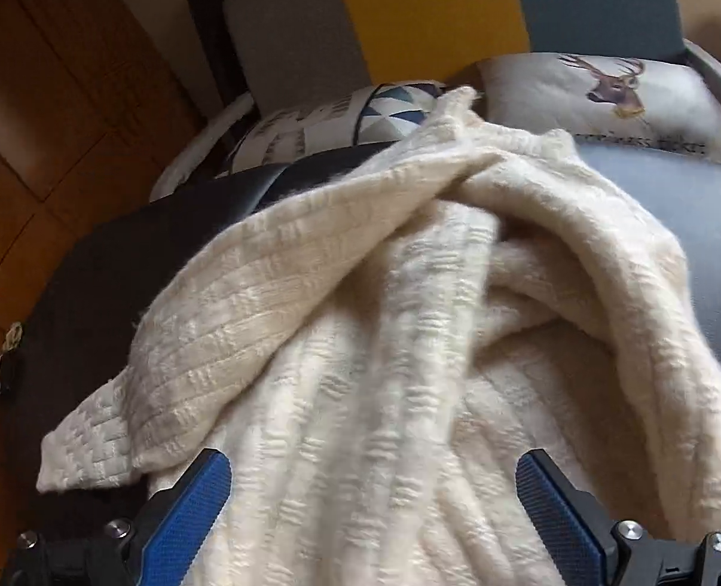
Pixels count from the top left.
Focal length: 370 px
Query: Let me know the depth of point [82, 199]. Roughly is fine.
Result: 94 centimeters
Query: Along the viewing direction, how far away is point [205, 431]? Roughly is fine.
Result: 18 centimeters
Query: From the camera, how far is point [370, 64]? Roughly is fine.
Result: 78 centimeters
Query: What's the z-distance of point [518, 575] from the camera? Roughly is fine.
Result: 10 centimeters
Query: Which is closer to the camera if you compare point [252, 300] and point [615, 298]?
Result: point [615, 298]
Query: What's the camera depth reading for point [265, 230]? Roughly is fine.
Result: 19 centimeters
